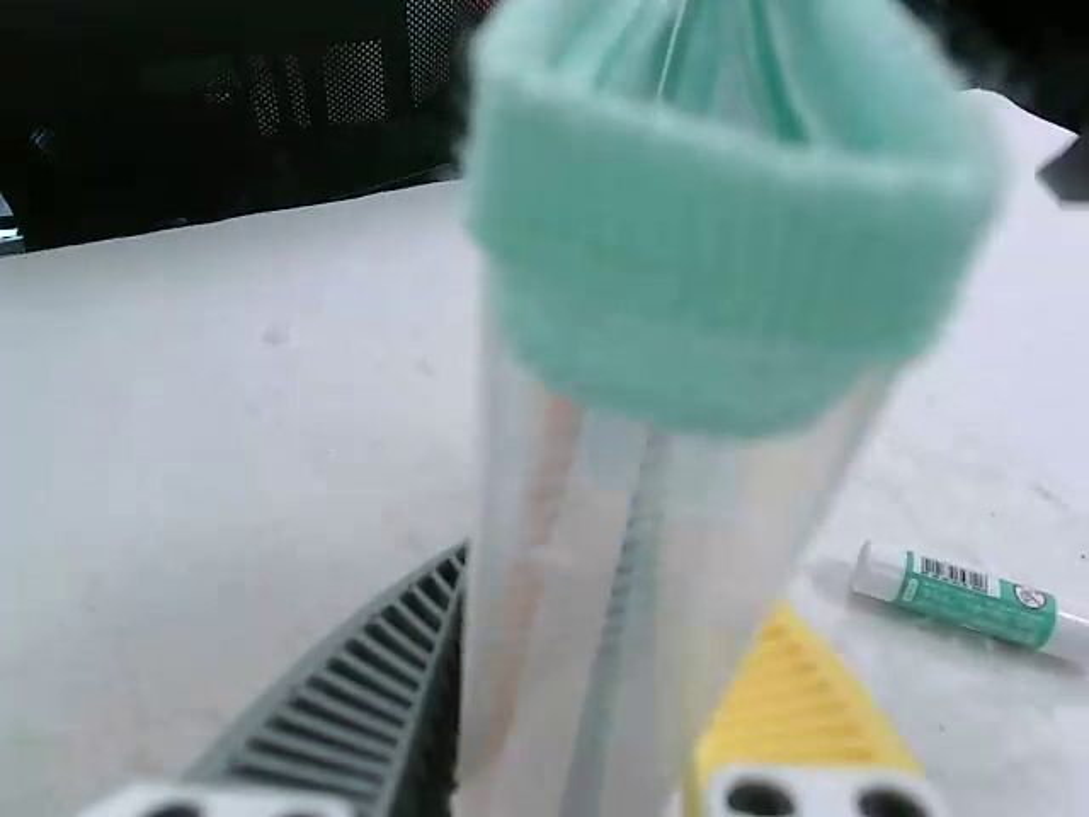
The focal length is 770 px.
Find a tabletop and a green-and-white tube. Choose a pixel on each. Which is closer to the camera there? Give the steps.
Tabletop: at (205, 428), depth ≈ 34.3 cm
Green-and-white tube: at (963, 594), depth ≈ 26.8 cm
Comparison: 26.8 < 34.3
Answer: green-and-white tube
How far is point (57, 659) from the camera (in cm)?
26.0
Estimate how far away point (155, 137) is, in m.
0.57
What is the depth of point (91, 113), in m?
0.54
